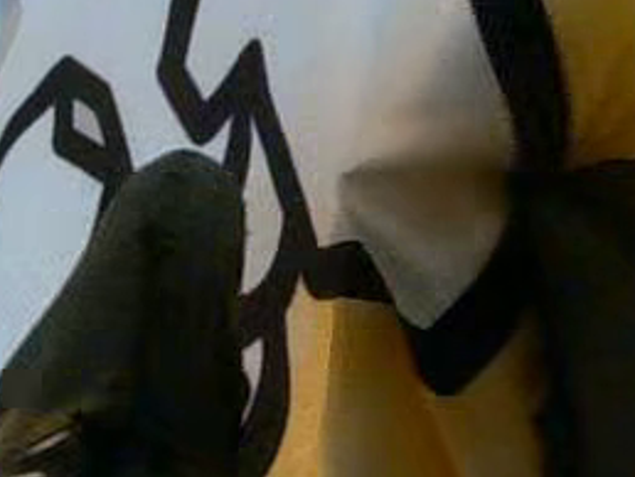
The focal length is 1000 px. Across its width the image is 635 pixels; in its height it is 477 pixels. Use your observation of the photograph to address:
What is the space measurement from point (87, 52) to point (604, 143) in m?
0.104

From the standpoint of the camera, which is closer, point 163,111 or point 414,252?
point 414,252

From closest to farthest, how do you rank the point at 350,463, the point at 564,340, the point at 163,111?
the point at 564,340
the point at 350,463
the point at 163,111

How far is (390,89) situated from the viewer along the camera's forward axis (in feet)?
0.279

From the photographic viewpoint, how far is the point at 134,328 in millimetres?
72

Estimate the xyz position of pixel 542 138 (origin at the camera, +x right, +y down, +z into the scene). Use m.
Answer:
(0.019, -0.008, 0.083)

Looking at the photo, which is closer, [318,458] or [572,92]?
[572,92]

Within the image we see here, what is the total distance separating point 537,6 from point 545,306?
0.080 ft

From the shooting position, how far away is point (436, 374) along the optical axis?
95 mm

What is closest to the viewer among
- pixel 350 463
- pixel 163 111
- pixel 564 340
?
pixel 564 340

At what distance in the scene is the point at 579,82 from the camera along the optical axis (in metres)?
0.081

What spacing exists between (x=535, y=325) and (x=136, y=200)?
0.119 feet

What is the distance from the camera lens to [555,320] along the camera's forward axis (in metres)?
0.081

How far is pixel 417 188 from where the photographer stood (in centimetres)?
8.7

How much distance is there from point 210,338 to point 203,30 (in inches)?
3.16

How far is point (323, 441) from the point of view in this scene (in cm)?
10.2

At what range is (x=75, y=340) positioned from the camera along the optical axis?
72 mm

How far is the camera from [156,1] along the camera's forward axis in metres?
0.156

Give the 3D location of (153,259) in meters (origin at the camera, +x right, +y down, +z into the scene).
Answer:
(-0.013, 0.002, 0.078)

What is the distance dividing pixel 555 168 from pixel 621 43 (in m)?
0.012

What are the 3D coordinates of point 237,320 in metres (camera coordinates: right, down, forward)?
(-0.007, 0.007, 0.083)
